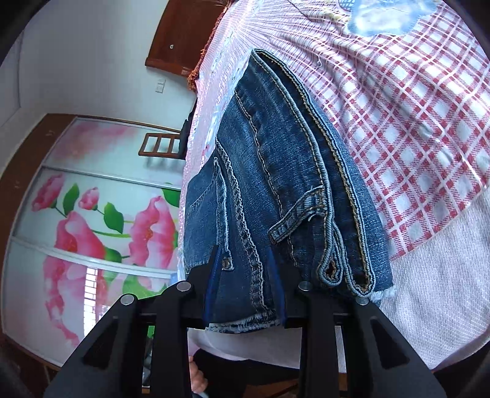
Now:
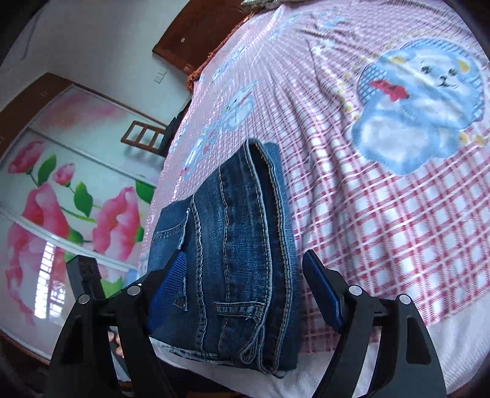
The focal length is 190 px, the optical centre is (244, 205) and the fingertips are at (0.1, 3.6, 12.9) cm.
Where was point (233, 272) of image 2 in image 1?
[277, 174]
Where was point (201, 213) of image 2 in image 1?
[227, 147]
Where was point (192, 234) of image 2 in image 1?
[224, 176]
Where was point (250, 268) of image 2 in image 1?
[293, 155]
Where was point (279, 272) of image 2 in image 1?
[325, 150]
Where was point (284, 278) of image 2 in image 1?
[331, 151]
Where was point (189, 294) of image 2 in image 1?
[233, 246]
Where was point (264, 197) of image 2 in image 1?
[282, 80]
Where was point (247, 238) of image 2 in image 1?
[278, 127]
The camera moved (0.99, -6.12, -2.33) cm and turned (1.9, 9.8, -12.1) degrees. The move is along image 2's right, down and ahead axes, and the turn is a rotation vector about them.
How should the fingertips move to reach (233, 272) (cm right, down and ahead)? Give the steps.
In image 1: (277, 174)
Lens distortion: small
With the camera's turn undone = (277, 174) rotated by (-1.9, -9.8, 12.1) degrees = (249, 185)
Disparity in y = 185 − 272 = -87 px
Pixels from centre = 185 − 205 = -20 px
Depth = (focal length × move down − pixels from centre × move ahead) ÷ disparity = (190 × (-6.12) − (-20) × (-2.33)) ÷ (-87) = (-1162.8 − 46.6) ÷ (-87) = -1209.4 ÷ (-87) = 13.9 cm
Right of the camera ≈ -0.9 cm
Down from the camera ≈ 5.2 cm
Offset = (right, down, depth) − fingertips = (-0.9, 5.2, 13.9) − (0.1, 3.6, 12.9) = (-1.0, 1.6, 1.0) cm
Between the fingers? maybe
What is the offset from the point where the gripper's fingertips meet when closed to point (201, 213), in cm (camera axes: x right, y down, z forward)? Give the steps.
In image 1: (227, 147)
Lens distortion: small
With the camera's turn undone = (227, 147) rotated by (-1.9, -9.8, 12.1) degrees = (206, 147)
Disparity in y = 147 − 213 = -66 px
Pixels from centre = 147 − 205 = -58 px
Depth = (focal length × move down − pixels from centre × move ahead) ÷ disparity = (190 × (-6.12) − (-58) × (-2.33)) ÷ (-66) = (-1162.8 − 135.14) ÷ (-66) = -1297.94 ÷ (-66) = 19.7 cm
Right of the camera ≈ -4.6 cm
Down from the camera ≈ 0.9 cm
Offset = (right, down, depth) − fingertips = (-4.6, 0.9, 19.7) − (0.1, 3.6, 12.9) = (-4.7, -2.7, 6.8) cm
Between the fingers? no
